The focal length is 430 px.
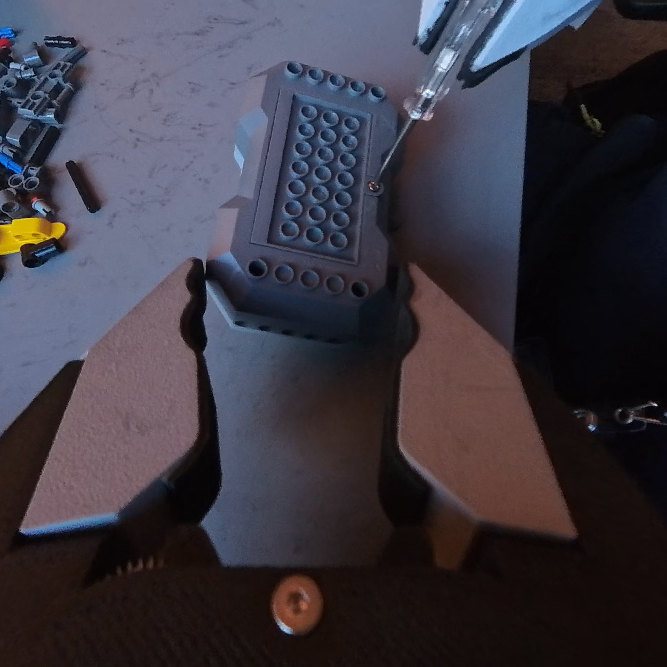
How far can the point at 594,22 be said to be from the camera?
1.097 meters

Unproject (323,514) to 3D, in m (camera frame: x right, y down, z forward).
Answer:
(-0.005, 0.060, 0.149)

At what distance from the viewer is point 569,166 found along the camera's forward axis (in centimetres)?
28.4

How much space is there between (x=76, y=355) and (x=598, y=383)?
214 millimetres

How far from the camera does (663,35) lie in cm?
107.3

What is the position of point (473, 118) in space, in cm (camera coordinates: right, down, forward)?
(6.3, -10.0, 19.6)

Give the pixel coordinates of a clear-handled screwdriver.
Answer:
[450, 52]

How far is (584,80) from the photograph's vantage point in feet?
3.418

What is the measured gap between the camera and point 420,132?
0.195 m

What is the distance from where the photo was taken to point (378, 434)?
6.18 inches

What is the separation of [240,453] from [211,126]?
152 millimetres

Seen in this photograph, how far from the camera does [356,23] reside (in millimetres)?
215

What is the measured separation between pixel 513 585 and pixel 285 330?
0.101 m

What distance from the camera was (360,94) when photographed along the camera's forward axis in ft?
0.511
